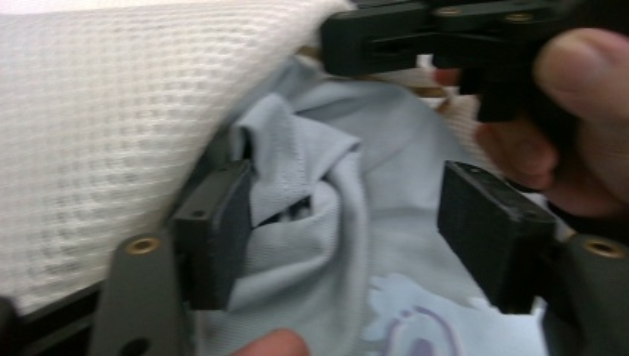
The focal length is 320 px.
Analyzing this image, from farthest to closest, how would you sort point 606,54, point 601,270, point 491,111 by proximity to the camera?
point 491,111 → point 606,54 → point 601,270

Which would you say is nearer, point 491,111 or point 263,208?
point 263,208

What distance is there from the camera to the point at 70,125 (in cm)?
10.6

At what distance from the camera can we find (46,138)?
10.5 centimetres

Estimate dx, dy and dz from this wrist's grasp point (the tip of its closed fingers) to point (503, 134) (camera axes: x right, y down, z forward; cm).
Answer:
(8.2, -2.8, 4.3)

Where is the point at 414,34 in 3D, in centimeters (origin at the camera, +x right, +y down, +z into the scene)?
(3.9, -5.4, 12.1)

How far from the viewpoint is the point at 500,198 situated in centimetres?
7.5

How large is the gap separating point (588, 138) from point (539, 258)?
101 mm

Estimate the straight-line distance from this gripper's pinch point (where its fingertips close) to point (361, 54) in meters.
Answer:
0.057

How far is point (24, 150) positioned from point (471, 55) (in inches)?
6.32

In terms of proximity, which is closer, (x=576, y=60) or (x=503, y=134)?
(x=576, y=60)

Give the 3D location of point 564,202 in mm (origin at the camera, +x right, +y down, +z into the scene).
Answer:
(127, 13, 160)

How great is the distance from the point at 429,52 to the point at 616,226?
0.406ft

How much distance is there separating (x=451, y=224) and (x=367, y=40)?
7.5 cm

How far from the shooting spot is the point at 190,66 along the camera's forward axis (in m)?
0.108

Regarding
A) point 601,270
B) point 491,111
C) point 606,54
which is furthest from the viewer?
point 491,111

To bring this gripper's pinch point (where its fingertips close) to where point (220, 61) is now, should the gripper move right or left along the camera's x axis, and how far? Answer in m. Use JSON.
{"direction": "left", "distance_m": 0.042}

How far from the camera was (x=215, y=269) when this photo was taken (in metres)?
0.070

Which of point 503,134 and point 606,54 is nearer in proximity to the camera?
point 606,54

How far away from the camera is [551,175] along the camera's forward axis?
0.157 metres

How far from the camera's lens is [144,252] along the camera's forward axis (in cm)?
6.6

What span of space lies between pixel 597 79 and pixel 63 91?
17.7cm

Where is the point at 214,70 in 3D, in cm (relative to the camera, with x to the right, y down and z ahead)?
(-3.3, -3.6, 10.9)

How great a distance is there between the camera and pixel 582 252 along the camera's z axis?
61mm

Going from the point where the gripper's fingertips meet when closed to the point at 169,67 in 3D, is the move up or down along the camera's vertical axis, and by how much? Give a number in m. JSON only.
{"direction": "up", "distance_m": 0.044}

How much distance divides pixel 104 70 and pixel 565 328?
147 mm

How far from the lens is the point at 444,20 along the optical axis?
0.116 meters
